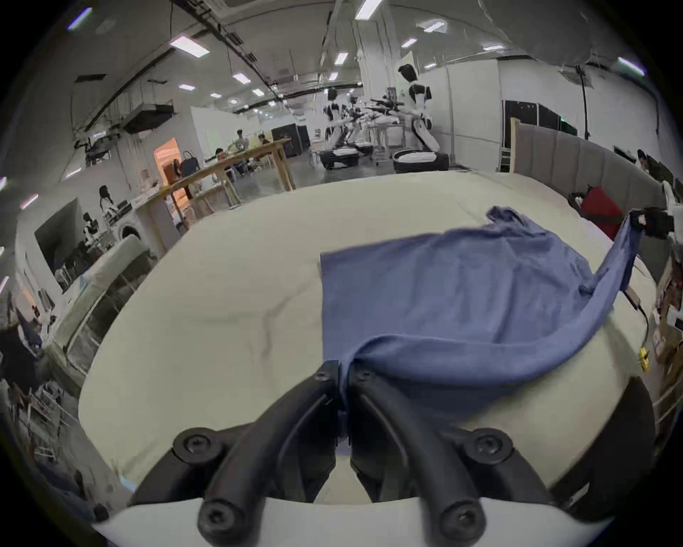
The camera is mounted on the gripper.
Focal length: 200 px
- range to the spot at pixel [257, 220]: 72.2 centimetres
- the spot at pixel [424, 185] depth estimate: 74.6 centimetres
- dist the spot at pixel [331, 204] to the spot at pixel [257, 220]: 29.3 centimetres
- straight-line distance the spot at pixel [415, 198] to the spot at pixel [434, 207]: 9.7 centimetres
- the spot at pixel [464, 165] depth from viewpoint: 253.8 centimetres
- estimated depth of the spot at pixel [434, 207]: 56.4 centimetres
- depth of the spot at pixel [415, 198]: 63.8 centimetres
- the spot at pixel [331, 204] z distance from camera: 69.7 centimetres
